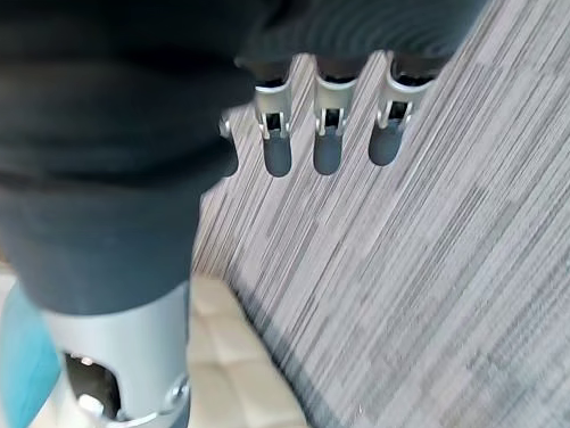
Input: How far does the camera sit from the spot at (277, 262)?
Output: 102.5 cm.
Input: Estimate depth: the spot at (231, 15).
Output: 5.4 cm.
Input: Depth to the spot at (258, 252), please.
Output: 110.9 cm.
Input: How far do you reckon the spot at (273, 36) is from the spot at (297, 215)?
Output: 94.5 cm.
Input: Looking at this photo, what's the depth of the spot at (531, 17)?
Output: 65.9 cm.
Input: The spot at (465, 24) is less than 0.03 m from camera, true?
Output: Nope.
